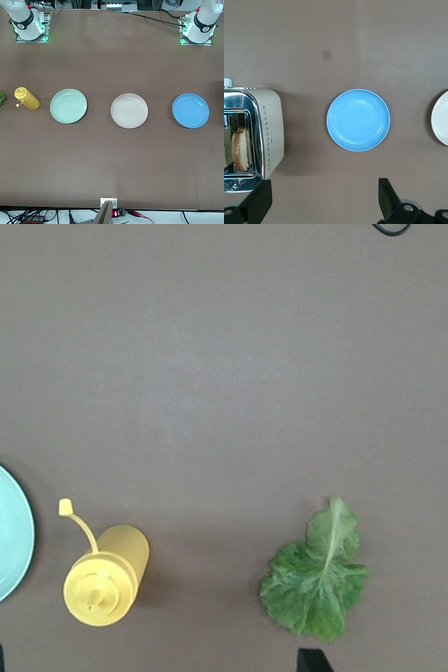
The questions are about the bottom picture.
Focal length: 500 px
Determine the physical width of the lettuce at (315,578). Answer in cm. No need to be exact. Return JSON.
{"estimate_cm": 11}

The lettuce at (315,578) — how long is it, in cm? No need to be exact. Return JSON.
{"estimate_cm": 16}

